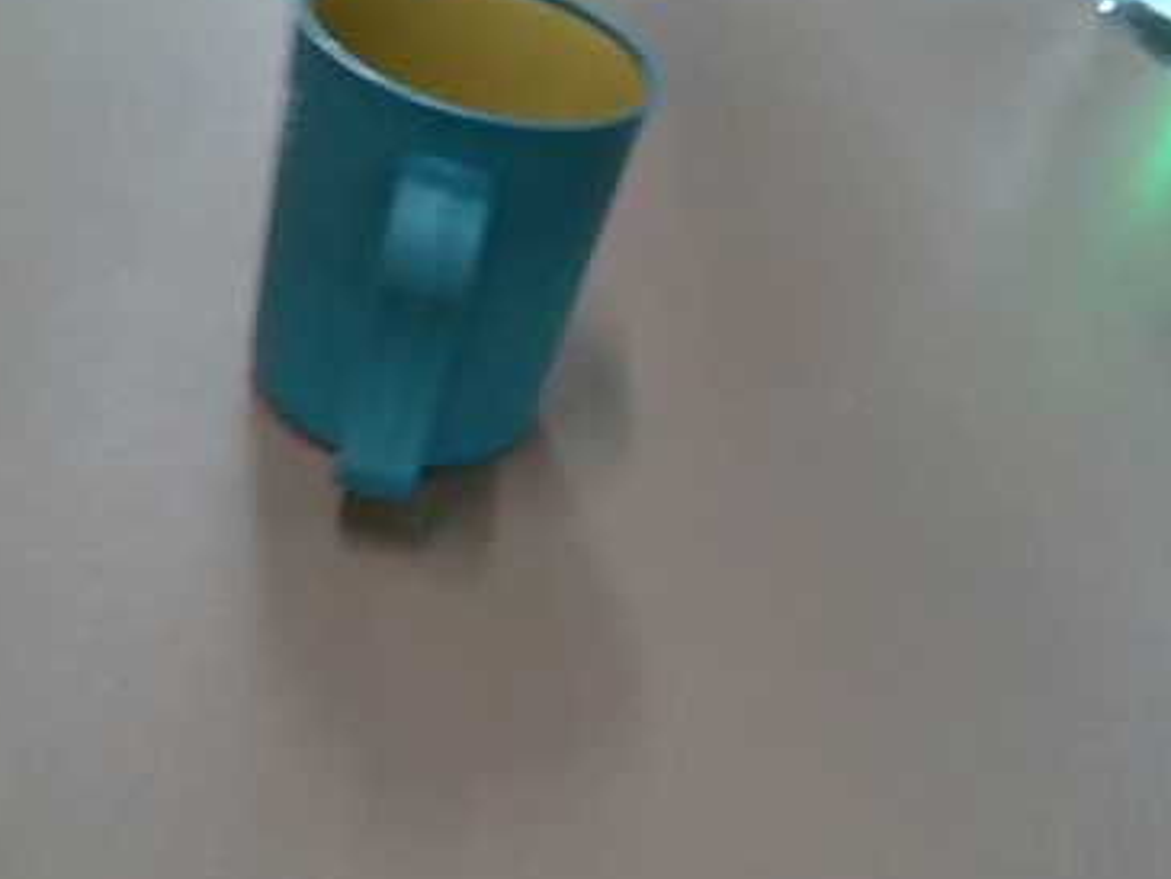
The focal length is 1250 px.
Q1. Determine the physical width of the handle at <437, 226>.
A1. 0.6 inches.

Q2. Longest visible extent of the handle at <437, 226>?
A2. 2.8 inches.

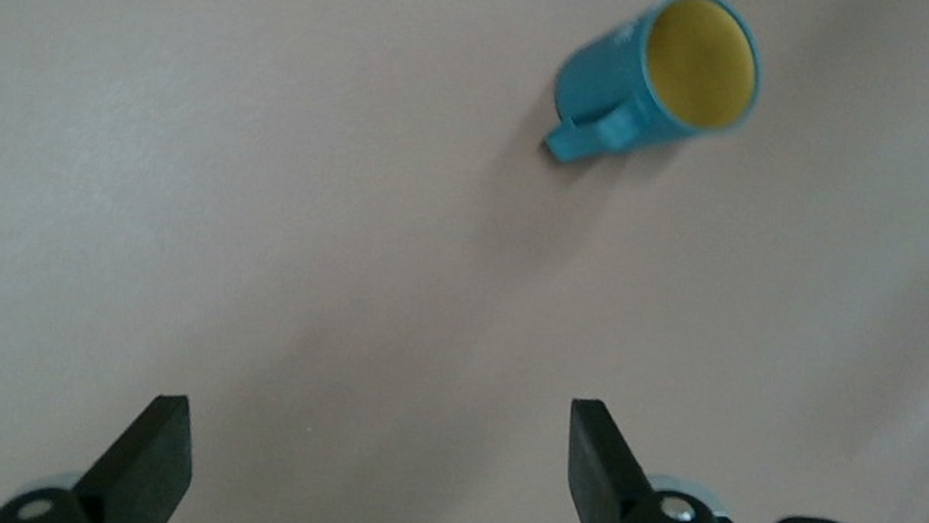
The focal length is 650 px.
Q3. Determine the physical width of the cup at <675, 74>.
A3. 2.7 inches.

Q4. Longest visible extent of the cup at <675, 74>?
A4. 4.6 inches.

